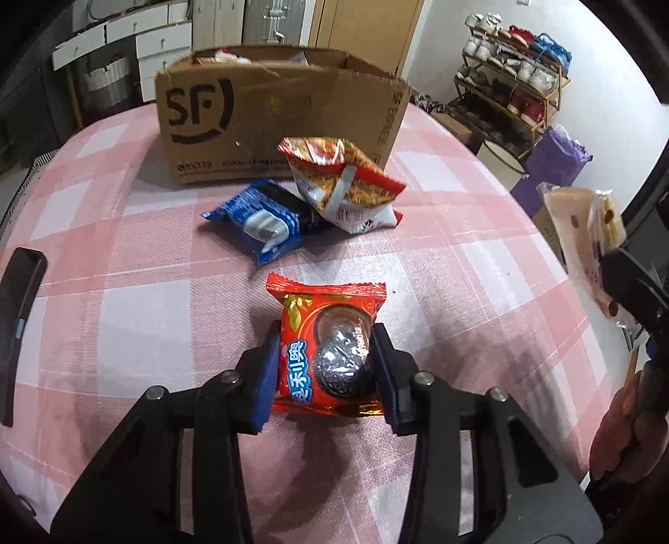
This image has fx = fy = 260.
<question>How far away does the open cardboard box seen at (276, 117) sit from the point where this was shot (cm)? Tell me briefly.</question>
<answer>Estimated at 16.3 centimetres.</answer>
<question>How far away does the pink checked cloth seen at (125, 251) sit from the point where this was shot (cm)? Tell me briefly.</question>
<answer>Estimated at 16.2 centimetres.</answer>
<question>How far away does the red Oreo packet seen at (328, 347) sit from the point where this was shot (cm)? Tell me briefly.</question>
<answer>Estimated at 10.5 centimetres.</answer>
